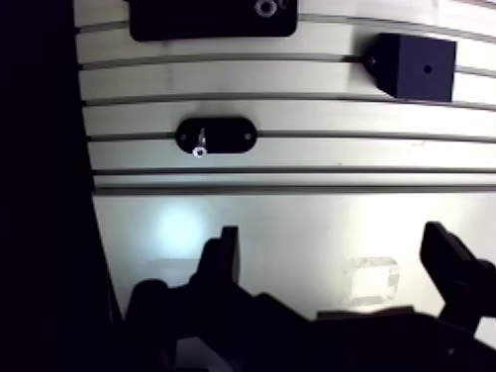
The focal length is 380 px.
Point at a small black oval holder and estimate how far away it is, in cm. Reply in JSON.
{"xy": [215, 137], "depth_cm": 46.6}
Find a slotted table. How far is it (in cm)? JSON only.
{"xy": [362, 153], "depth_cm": 50.2}
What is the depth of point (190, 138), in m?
0.471
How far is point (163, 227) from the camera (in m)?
0.524
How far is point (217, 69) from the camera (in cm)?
45.1
